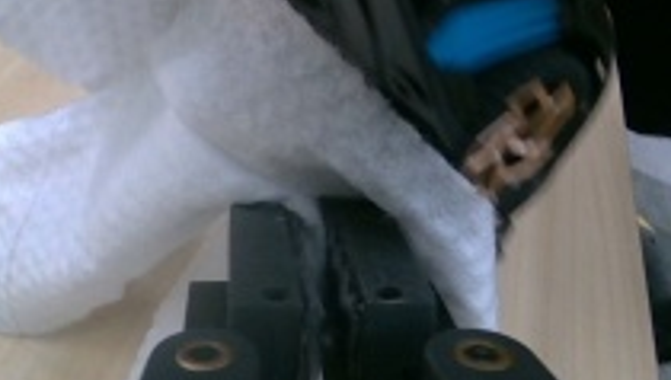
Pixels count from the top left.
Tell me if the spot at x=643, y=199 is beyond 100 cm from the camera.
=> Yes
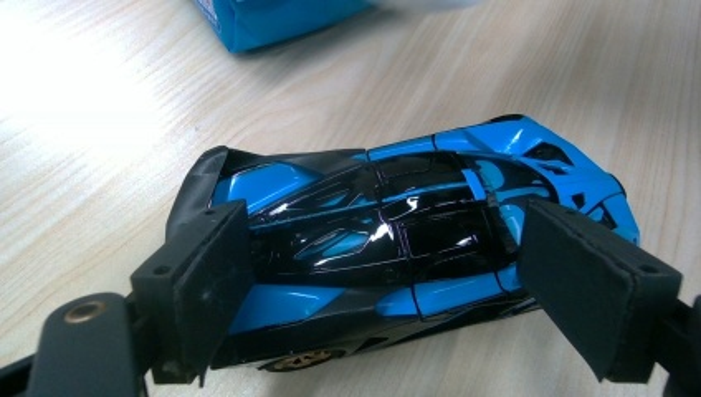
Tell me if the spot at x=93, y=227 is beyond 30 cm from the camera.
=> No
